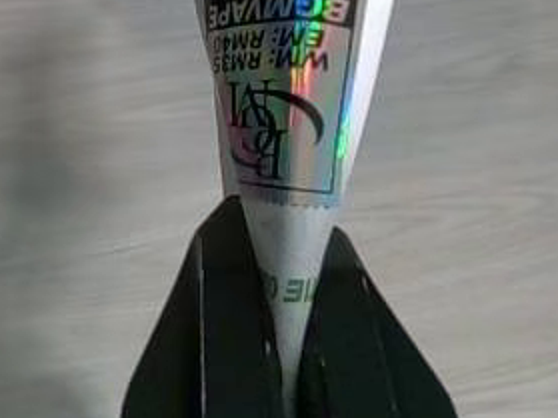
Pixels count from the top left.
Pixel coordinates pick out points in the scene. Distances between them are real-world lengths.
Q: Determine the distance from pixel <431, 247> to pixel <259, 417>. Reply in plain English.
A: The real-world distance between pixel <431, 247> and pixel <259, 417> is approximately 68.3cm.
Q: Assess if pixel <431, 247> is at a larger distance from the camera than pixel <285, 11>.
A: Yes
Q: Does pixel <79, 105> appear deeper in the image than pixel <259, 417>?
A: Yes
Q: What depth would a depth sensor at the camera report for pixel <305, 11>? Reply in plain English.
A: Seen from the camera, pixel <305, 11> lies at a depth of 7.0cm.
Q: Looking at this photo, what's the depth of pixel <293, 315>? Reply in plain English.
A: The range from the camera to pixel <293, 315> is 7.8cm.
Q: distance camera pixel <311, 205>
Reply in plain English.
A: The range from the camera to pixel <311, 205> is 7.5cm.
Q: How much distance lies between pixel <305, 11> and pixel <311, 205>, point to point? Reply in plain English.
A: Pixel <305, 11> and pixel <311, 205> are 1.7cm apart.
